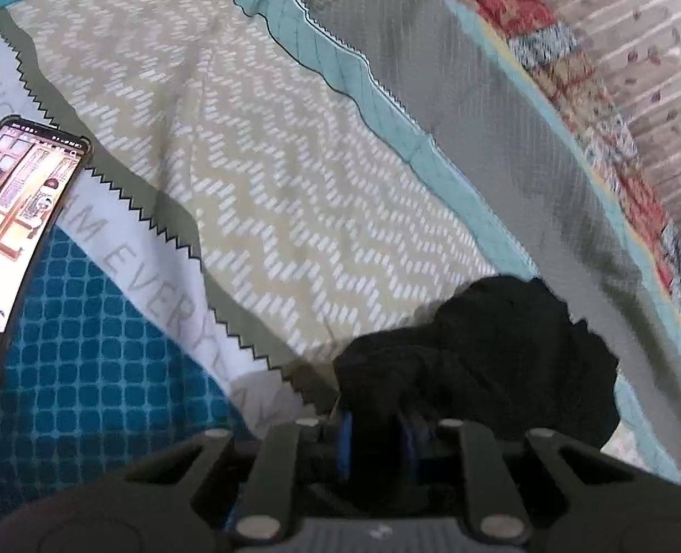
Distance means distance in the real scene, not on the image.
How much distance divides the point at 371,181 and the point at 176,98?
0.623 ft

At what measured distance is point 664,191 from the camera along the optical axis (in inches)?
43.02

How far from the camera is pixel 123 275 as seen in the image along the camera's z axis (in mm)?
201

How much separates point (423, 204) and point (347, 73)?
0.185 m

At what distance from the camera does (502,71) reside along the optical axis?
22.42 inches

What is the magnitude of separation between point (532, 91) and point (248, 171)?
0.541 meters

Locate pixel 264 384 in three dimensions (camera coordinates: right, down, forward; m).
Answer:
(-0.042, 0.059, 0.220)

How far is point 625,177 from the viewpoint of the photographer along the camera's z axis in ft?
2.880

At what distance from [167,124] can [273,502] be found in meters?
0.269

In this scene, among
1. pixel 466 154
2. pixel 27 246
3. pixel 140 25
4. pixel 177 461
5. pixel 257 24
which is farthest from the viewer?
pixel 466 154

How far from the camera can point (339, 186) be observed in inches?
13.55

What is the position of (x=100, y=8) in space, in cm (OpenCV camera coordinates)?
(-22.6, -25.0, 27.1)

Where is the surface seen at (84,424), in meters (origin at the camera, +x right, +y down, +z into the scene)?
(-0.120, 0.065, 0.155)

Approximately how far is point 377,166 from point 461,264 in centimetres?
13.0

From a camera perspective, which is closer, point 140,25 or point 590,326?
point 140,25

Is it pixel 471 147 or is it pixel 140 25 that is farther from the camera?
pixel 471 147

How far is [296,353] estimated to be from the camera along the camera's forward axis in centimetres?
24.2

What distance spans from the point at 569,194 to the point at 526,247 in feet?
0.536

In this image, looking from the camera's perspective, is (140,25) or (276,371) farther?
(140,25)

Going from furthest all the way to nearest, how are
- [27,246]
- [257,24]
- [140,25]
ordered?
1. [257,24]
2. [140,25]
3. [27,246]

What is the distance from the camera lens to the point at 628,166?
87.1cm

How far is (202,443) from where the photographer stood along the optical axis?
8.7cm

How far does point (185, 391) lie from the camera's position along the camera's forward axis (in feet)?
0.617
